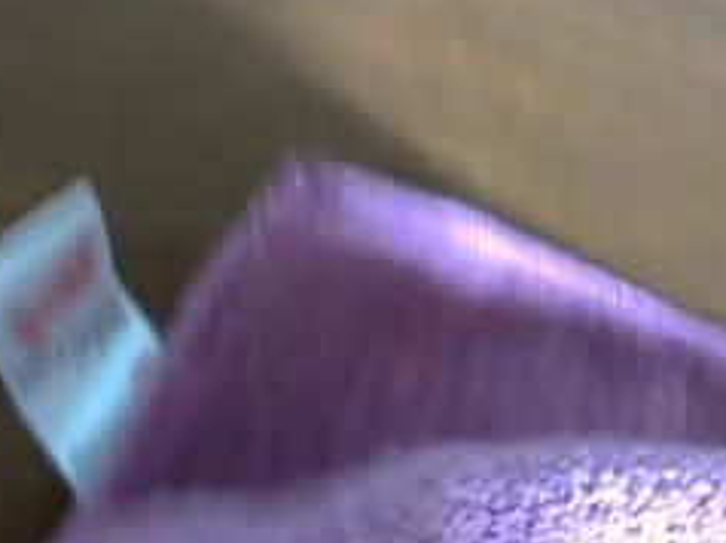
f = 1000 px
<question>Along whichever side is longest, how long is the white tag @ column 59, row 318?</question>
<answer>30 mm</answer>
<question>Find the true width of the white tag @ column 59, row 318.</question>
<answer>20 mm</answer>
